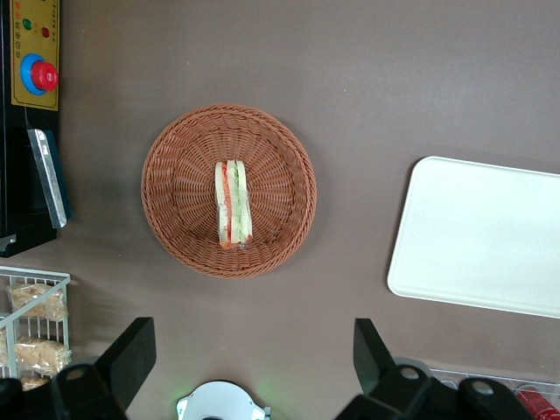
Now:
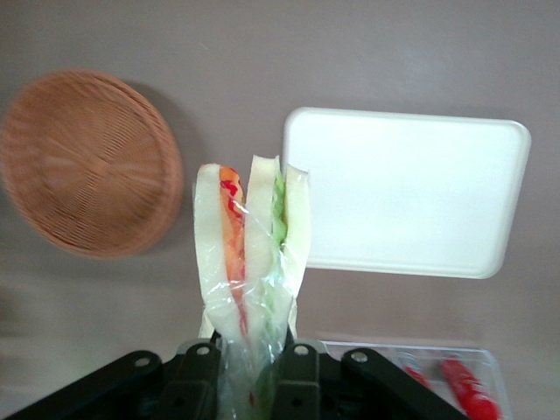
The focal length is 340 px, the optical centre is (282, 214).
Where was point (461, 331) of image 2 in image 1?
[540, 365]
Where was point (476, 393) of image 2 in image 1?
out of view
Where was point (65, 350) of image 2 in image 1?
[160, 359]
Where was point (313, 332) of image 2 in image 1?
[403, 356]
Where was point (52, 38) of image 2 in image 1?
[203, 70]
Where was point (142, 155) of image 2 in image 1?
[272, 184]
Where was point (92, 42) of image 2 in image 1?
[240, 77]
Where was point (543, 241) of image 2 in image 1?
out of view
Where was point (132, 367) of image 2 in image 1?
on the gripper
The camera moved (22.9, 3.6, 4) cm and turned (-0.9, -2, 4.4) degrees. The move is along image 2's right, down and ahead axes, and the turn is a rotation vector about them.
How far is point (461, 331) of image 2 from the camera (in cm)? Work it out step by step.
In image 1: (540, 365)
Lens distortion: small
Corrected for the turn = (540, 365) rotated by (0.9, 2, -4.4) degrees = (568, 342)
Parallax in x = 568 - 461 = 107 px
Pixels from centre = 568 - 282 = 286 px
Depth = (focal length × move right - pixels from centre × move ahead) / parallax = (340 × 22.9 - 286 × 4) / 107 = (7786 - 1144) / 107 = 6642 / 107 = 62.1 cm
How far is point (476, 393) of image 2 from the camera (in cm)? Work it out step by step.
In image 1: out of view, so can't triangulate
Estimated depth ≈ 53.9 cm
